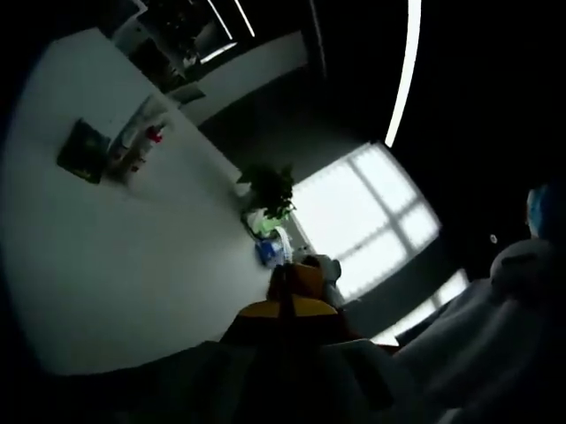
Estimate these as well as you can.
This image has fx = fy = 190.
Find the distance between the surface at [376, 178] and the camera. [m] -> It's 2.49 meters away.
Find the distance between the surface at [342, 184] and the camera. [m] -> It's 2.58 meters away.
Find the distance between the surface at [433, 235] and the camera. [m] -> It's 2.06 meters away.
Find the distance between the surface at [329, 156] and the camera. [m] -> It's 2.67 meters away.
Find the distance between the surface at [374, 216] and the camera. [m] -> It's 2.36 meters away.
